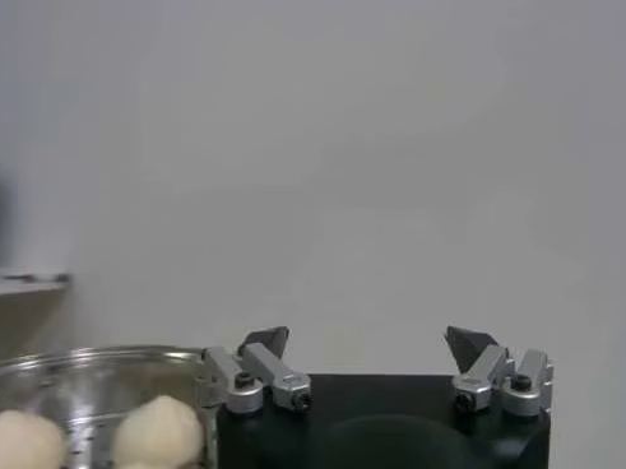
**Question:** Pixel (383, 293) is how far from pixel (348, 144)? Give it in inches. Use a full sentence.
**Answer:** In the real scene, pixel (348, 144) and pixel (383, 293) are separated by 8.3 inches, point to point.

**Question:** Pixel (383, 126) is how far from pixel (483, 173)? Give it in inches. Use a full sentence.
**Answer:** In the real scene, pixel (483, 173) and pixel (383, 126) are separated by 5.9 inches, point to point.

**Question:** Pixel (279, 148) is how far from pixel (36, 402)? Give it in inches. Use a full sentence.
**Answer:** In the real scene, pixel (36, 402) and pixel (279, 148) are separated by 16.8 inches, point to point.

**Question:** Estimate how far from the lens pixel (383, 126) is. Give it in inches. Use a full sentence.
**Answer:** Pixel (383, 126) sits 21.8 inches from the camera.

**Question:** Is pixel (36, 402) nearer the camera than pixel (348, 144), or is it the reverse? Use a full sentence.
**Answer:** Between pixel (348, 144) and pixel (36, 402), the nearer to the camera turns out to be pixel (36, 402).

**Question:** Quick one: pixel (279, 148) or pixel (559, 77), which is farther out from the camera? Use a full sentence.
**Answer:** Of pixel (559, 77) and pixel (279, 148), the one sitting further away is pixel (279, 148).

**Question:** What's the distance from my viewpoint to pixel (383, 293)? Give it in inches. Use a full sentence.
**Answer:** Pixel (383, 293) has a depth from the camera of 21.5 inches.

